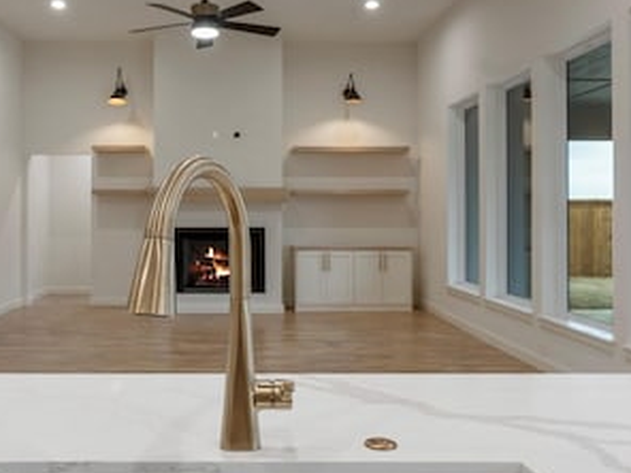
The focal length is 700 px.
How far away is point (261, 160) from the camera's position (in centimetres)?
779

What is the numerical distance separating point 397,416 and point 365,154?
7.43m

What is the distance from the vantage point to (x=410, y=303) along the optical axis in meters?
7.92

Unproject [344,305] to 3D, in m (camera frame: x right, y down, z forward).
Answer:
(0.30, 0.77, 7.93)

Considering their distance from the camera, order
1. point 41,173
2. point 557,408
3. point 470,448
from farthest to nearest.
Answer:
point 41,173 > point 557,408 > point 470,448

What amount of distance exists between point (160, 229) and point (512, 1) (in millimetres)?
5284

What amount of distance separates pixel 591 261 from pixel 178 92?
4.75 meters

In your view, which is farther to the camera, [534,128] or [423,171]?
[423,171]

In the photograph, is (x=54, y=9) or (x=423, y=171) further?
(x=423, y=171)

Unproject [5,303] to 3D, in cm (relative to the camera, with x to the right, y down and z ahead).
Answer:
(-334, 72, 726)

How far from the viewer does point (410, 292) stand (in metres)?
7.92

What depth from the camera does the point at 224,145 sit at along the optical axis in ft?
25.3

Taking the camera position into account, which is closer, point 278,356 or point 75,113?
point 278,356

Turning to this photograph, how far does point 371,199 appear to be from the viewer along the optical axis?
8.32 m

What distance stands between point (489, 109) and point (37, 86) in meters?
5.09

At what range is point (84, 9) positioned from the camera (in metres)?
6.66

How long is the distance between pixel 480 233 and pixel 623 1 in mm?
2617

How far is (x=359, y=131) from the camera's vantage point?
27.2 ft

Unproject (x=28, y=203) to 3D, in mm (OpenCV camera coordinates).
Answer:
(-3367, -389, 7917)

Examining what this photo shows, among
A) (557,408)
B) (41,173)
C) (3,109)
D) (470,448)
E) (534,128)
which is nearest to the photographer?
(470,448)

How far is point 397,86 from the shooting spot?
8.31m

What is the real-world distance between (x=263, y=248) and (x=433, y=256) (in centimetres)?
185

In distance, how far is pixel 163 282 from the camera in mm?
700
